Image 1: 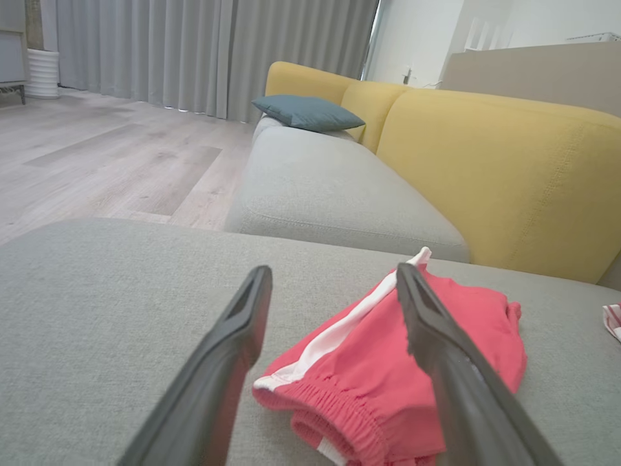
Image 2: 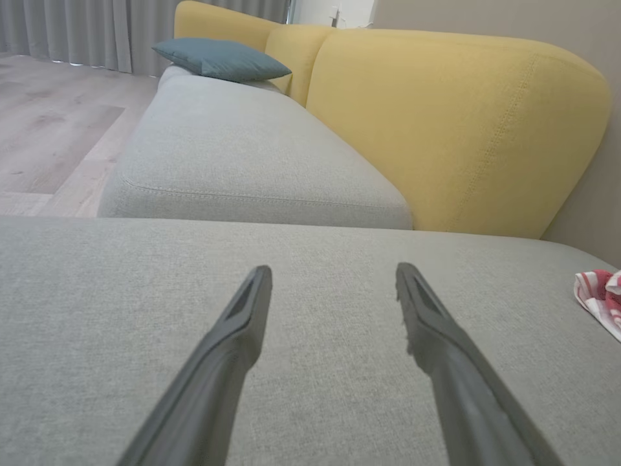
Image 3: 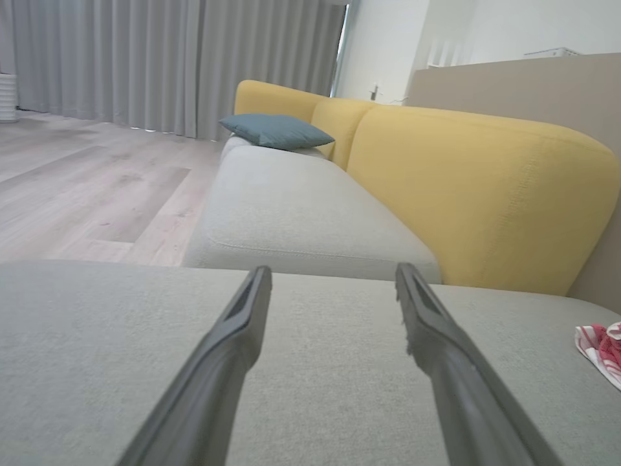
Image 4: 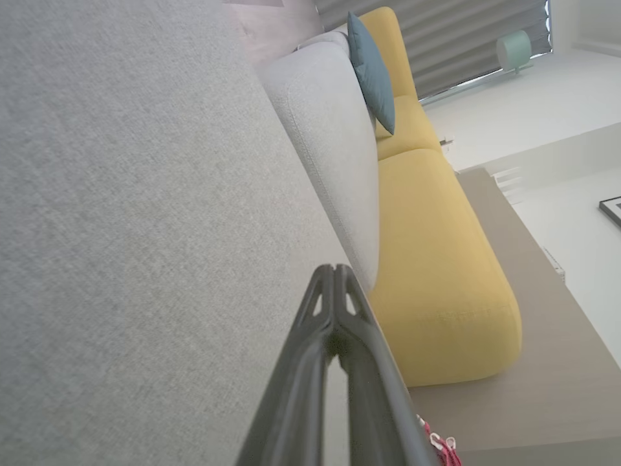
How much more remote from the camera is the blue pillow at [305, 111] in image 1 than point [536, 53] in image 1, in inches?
23.7
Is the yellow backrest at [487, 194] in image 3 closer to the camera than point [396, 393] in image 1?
no
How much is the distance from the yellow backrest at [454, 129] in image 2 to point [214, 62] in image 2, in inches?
45.9
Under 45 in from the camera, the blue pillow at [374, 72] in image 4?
no
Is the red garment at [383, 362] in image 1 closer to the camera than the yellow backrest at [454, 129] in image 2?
yes
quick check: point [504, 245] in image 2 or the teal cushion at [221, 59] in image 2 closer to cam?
point [504, 245] in image 2
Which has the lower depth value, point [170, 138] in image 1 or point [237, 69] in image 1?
point [170, 138] in image 1
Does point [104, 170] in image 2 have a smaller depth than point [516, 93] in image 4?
yes
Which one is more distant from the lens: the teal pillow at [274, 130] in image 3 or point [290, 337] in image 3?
teal pillow at [274, 130] in image 3
